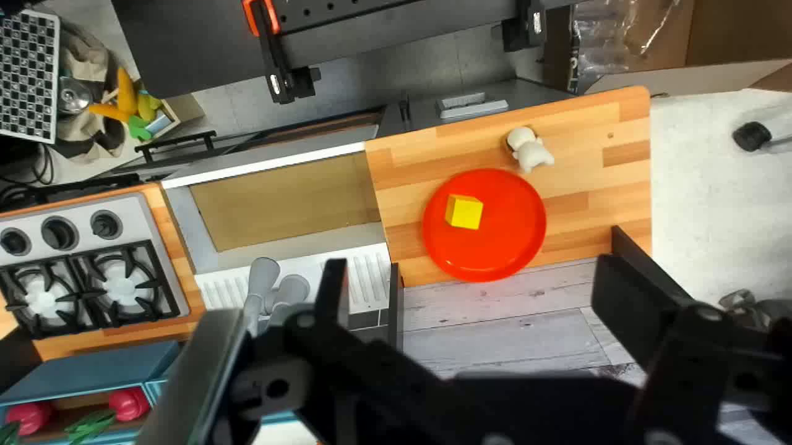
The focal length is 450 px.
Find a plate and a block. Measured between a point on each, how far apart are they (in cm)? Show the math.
Plate: at (507, 222), depth: about 69.7 cm
Block: at (464, 211), depth: about 67.0 cm
Difference across the image: about 7.0 cm
Depth difference = 69.7 - 67.0 = 2.7 cm
Straight-line distance = sqrt(difference across the image^2 + depth difference^2) = sqrt(7.0^2 + 2.7^2) = 7.5 cm
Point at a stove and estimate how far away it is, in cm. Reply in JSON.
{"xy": [86, 272], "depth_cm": 75.4}
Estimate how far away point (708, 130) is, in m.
1.13
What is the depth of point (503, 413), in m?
0.08
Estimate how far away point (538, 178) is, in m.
0.67
